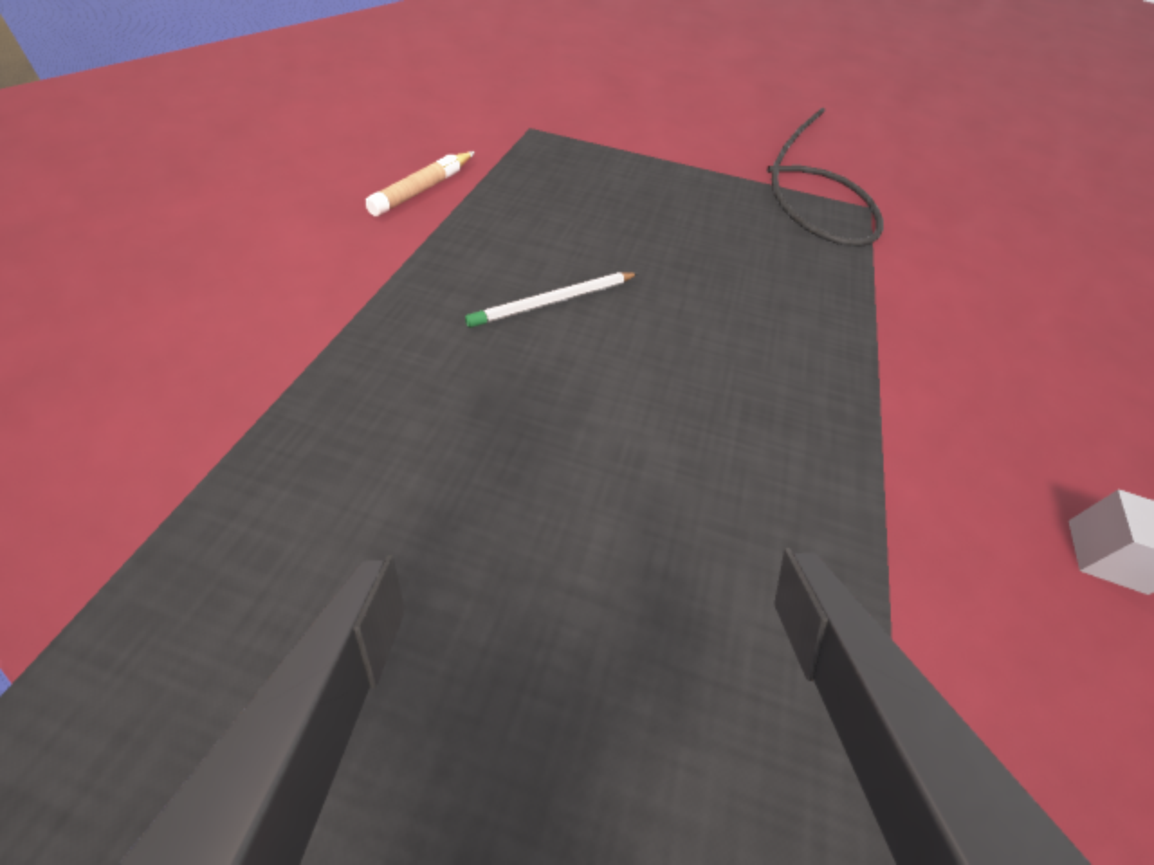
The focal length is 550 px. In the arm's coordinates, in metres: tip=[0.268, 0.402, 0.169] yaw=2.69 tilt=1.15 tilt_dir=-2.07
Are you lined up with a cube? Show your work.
Cube: pixel (1117, 541)
Spot straight below the gripper: (557, 707)
Error right in the picture ≈ 0.247 m
Error up in the picture ≈ 0.064 m
Picture right, in the arm's axes = (cos(yaw), sin(yaw)) = (cos(2.69), sin(2.69)) = (-0.900, 0.436)
Picture up, in the arm's axes = (-sin(yaw), cos(yaw)) = (-0.436, -0.900)
Move = error right × picture right + error up × picture up = 0.247 × (-0.900, 0.436) + 0.064 × (-0.436, -0.900) = (-0.250, 0.050) m
Target = tip + move = (0.268, 0.402) + (-0.250, 0.050) = (0.018, 0.452) m
Length of the move = √((-0.250)² + 0.050²) = 0.255 m
Lined up (within 0.02 m)? 0.255 ≥ 0.02, so no
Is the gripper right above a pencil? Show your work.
Pencil: pixel (545, 300)
Spot straight below the gripper: (557, 707)
Error right in the picture ≈ -0.011 m
Error up in the picture ≈ 0.228 m
Picture right, in the arm's axes = (cos(yaw), sin(yaw)) = (cos(2.69), sin(2.69)) = (-0.900, 0.436)
Picture up, in the arm's axes = (-sin(yaw), cos(yaw)) = (-0.436, -0.900)
Move = error right × picture right + error up × picture up = -0.011 × (-0.900, 0.436) + 0.228 × (-0.436, -0.900) = (-0.090, -0.210) m
Target = tip + move = (0.268, 0.402) + (-0.090, -0.210) = (0.178, 0.192) m
Length of the move = √((-0.090)² + (-0.210)²) = 0.228 m
Lined up (within 0.02 m)? 0.228 ≥ 0.02, so no
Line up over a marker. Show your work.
Marker: pixel (415, 184)
Spot straight below the gripper: (557, 707)
Error right in the picture ≈ -0.110 m
Error up in the picture ≈ 0.348 m
Picture right, in the arm's axes = (cos(yaw), sin(yaw)) = (cos(2.69), sin(2.69)) = (-0.900, 0.436)
Picture up, in the arm's axes = (-sin(yaw), cos(yaw)) = (-0.436, -0.900)
Move = error right × picture right + error up × picture up = -0.110 × (-0.900, 0.436) + 0.348 × (-0.436, -0.900) = (-0.053, -0.361) m
Target = tip + move = (0.268, 0.402) + (-0.053, -0.361) = (0.215, 0.041) m
Length of the move = √((-0.053)² + (-0.361)²) = 0.365 m
Lined up already (within 0.02 m)? 0.365 ≥ 0.02, so no
